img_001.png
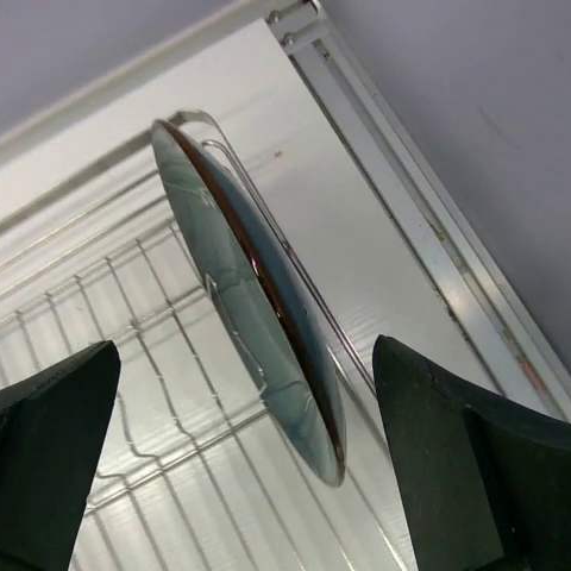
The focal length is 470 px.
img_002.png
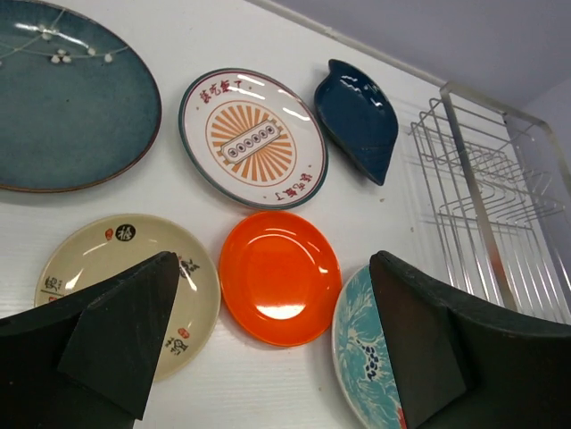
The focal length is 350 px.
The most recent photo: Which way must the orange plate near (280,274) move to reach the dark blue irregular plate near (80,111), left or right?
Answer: left
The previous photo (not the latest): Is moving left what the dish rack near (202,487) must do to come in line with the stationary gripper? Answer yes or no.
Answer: no
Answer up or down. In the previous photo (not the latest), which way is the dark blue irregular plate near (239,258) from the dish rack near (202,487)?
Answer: up
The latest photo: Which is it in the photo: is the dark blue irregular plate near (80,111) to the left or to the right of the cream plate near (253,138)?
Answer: left
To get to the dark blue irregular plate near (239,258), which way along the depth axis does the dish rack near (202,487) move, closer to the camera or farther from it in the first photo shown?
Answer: closer
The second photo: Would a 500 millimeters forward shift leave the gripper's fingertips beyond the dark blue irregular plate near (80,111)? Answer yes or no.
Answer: yes
